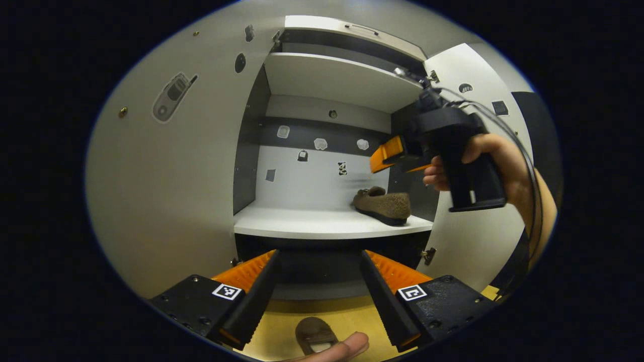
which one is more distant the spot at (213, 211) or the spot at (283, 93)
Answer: The spot at (283, 93).
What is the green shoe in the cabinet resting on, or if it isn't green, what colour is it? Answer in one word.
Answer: Brown
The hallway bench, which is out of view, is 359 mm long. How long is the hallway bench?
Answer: 359 mm
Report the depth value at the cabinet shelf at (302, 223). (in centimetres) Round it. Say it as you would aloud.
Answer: Thirty-two centimetres.
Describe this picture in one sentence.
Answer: A fisheye view shows an open white cabinet with a brown shoe on its shelf, gripper jaws in the foreground, and a hand on the right holding a black and orange gripper device.
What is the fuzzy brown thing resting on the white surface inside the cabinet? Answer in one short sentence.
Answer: It is a shoe.
